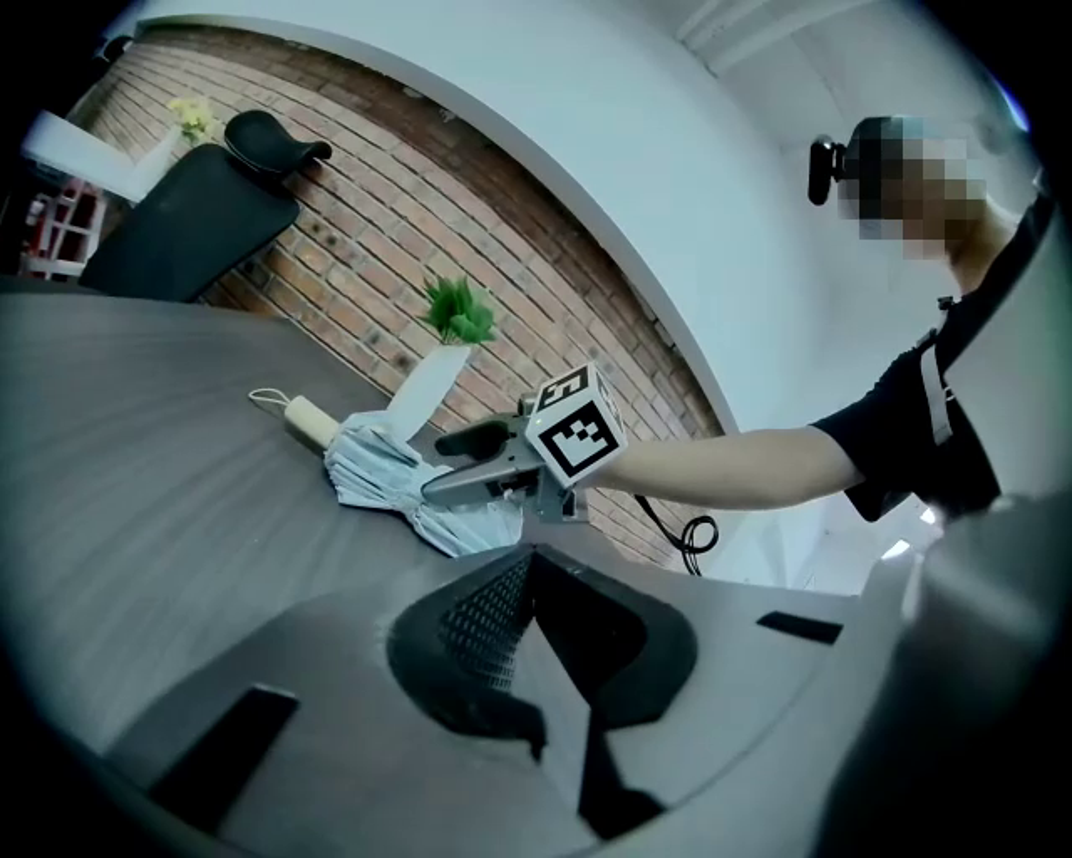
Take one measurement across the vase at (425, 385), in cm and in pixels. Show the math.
Real span ≈ 7.4 cm
Endpoints: (409, 374), (443, 398)
Span in pixels = √((443 − 409)² + (398 − 374)²) = 42 px
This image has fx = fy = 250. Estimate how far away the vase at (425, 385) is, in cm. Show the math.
Distance = focal length × real span ÷ span in pixels = 250 × 7.4 ÷ 42 = 44.0 cm
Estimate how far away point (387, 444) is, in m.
0.217
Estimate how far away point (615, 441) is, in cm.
19.6
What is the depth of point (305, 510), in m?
0.166
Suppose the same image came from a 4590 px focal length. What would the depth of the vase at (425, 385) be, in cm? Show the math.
Distance = focal length × real span ÷ span in pixels = 4590 × 7.4 ÷ 42 = 808.7 cm
